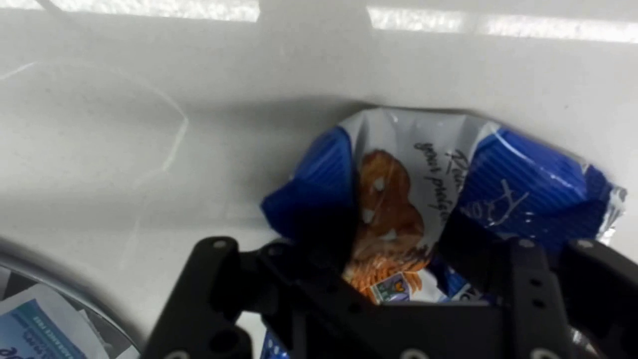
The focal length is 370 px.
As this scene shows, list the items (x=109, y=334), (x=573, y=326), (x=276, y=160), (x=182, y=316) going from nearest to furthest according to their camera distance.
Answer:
(x=182, y=316) < (x=573, y=326) < (x=276, y=160) < (x=109, y=334)

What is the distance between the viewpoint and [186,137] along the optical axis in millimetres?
138

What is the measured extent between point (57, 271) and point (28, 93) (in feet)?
0.273

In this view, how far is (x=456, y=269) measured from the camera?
0.439 ft

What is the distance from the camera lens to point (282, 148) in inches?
5.66

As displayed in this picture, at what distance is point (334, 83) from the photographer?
132mm

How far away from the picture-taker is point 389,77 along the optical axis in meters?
0.133

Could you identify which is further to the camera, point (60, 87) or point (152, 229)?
point (152, 229)

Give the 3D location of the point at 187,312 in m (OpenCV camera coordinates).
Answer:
(-0.033, 0.032, 0.089)

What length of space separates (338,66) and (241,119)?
4.0cm

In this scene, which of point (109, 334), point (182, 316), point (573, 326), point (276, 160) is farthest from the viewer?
point (109, 334)

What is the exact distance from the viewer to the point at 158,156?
0.462ft

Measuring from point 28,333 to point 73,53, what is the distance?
0.352 ft

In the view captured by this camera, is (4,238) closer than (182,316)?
No

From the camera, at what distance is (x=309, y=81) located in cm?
13.1

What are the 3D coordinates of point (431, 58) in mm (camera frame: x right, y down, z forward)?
(39, -44, 131)

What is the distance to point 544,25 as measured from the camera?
0.128m

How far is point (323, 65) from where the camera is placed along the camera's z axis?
12.9 centimetres

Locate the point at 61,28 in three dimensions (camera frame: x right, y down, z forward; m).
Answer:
(-0.081, -0.048, 0.115)

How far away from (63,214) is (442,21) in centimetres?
16.4

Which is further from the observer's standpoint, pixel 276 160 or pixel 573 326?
pixel 276 160

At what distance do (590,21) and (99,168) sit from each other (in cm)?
18.8

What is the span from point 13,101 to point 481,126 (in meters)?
0.164
